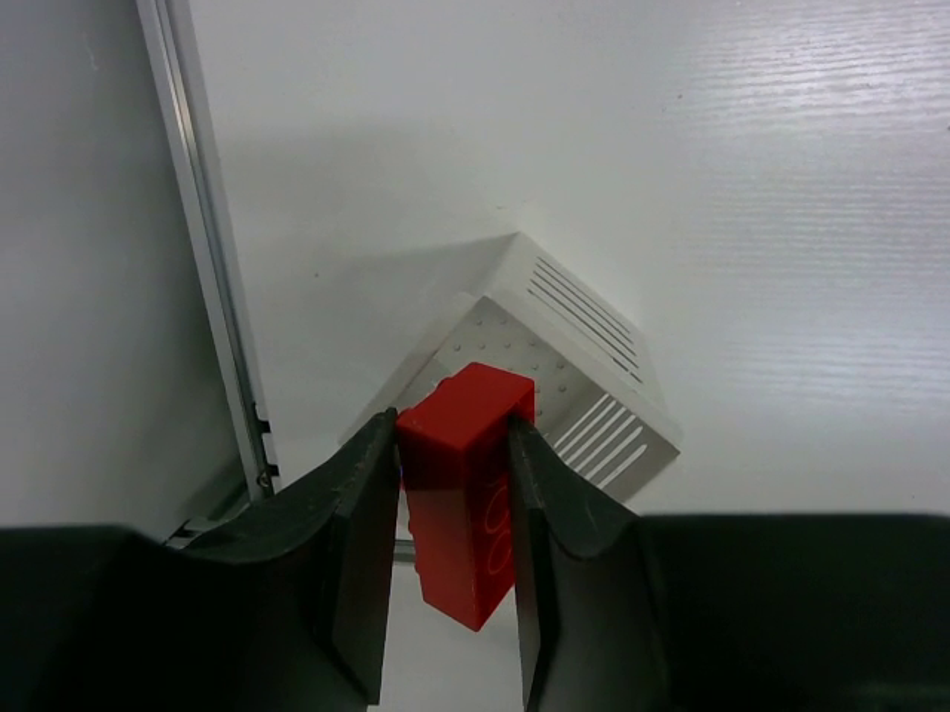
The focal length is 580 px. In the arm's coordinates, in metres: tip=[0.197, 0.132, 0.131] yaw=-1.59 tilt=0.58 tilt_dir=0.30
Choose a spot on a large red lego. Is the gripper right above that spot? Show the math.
Large red lego: pixel (453, 436)
Going straight down, the gripper lands at: (454, 428)
Error right in the image ≈ 0.004 m
Error up in the image ≈ 0.006 m
Image right, in the arm's axes = (cos(yaw), sin(yaw)) = (cos(-1.59), sin(-1.59)) = (-0.019, -1.000)
Image up, in the arm's axes = (-sin(yaw), cos(yaw)) = (1.000, -0.019)
Move = error right · image right + error up · image up = 0.004 · (-0.019, -1.000) + 0.006 · (1.000, -0.019) = (0.006, -0.004) m
Target = tip + move = (0.197, 0.132) + (0.006, -0.004) = (0.203, 0.128) m
Length of the move = √(0.006² + (-0.004)²) = 0.007 m
Lined up (within 0.02 m)? 0.007 < 0.02, so yes
